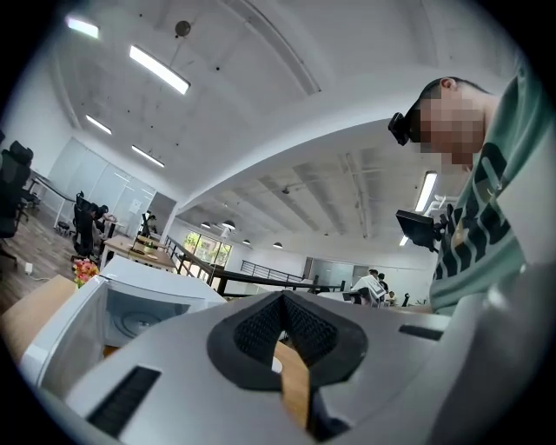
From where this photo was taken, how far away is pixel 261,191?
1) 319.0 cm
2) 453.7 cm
2
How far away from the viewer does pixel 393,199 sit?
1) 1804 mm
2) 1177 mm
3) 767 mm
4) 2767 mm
4
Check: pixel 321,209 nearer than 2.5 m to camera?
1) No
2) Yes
1
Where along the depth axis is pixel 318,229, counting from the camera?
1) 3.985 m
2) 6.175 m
2
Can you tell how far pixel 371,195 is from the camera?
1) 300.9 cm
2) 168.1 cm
1
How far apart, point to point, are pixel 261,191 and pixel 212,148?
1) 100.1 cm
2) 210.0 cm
2
